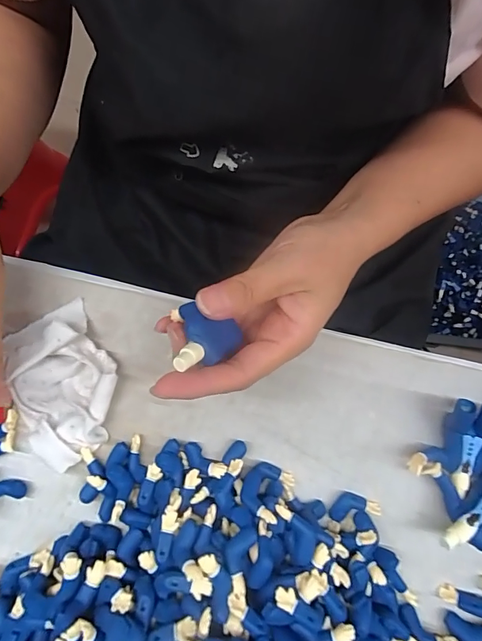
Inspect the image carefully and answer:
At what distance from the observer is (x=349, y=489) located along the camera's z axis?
23.7 cm

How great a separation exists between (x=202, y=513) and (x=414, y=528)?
4.75 inches

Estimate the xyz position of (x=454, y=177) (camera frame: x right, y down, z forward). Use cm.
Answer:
(14.9, -10.0, 27.3)

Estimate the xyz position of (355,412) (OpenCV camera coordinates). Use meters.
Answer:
(0.068, 0.054, 0.244)

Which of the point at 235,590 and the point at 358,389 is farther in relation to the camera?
the point at 358,389

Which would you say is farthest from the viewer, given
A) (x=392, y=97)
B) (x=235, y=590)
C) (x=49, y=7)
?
(x=49, y=7)

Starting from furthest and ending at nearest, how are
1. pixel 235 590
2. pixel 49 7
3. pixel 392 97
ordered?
1. pixel 49 7
2. pixel 392 97
3. pixel 235 590

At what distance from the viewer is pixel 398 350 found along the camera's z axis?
0.254 m

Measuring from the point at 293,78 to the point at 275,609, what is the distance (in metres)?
0.264

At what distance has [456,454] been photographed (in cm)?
23.1

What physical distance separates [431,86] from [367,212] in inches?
2.94

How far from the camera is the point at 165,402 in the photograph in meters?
0.245

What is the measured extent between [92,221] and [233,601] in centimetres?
29.3

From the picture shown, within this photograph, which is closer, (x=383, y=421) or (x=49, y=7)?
(x=383, y=421)

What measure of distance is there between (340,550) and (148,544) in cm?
9.9

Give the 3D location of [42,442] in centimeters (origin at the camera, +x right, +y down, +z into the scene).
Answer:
(-11.0, 6.7, 23.1)

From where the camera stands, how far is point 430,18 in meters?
0.173

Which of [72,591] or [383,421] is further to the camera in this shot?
[383,421]

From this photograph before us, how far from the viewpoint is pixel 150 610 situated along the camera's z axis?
0.195 m

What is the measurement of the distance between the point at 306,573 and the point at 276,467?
0.173 ft

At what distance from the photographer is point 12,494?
9.02 inches

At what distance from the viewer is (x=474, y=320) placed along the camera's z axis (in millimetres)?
884

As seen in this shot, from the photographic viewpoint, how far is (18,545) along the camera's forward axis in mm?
233
